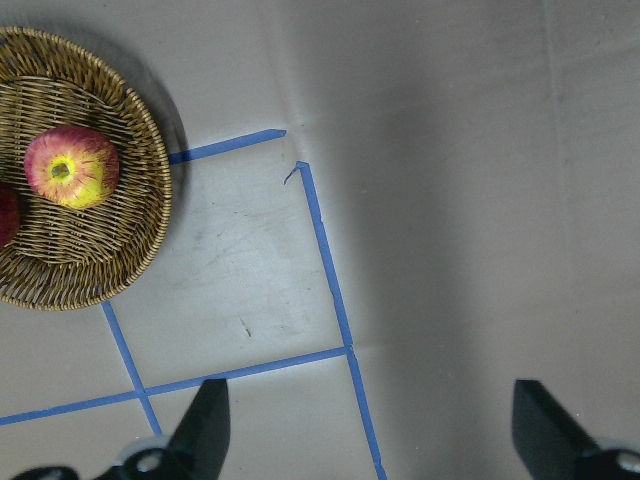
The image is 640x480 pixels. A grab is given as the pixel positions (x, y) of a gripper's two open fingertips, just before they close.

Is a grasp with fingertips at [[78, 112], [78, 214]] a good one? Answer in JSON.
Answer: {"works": true}

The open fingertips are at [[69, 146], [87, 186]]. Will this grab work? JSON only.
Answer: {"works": false, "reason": "too_narrow"}

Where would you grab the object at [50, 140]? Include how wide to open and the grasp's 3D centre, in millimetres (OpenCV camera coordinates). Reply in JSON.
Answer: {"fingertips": [[55, 116], [101, 214]], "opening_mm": 90, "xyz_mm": [-219, -65, 408]}

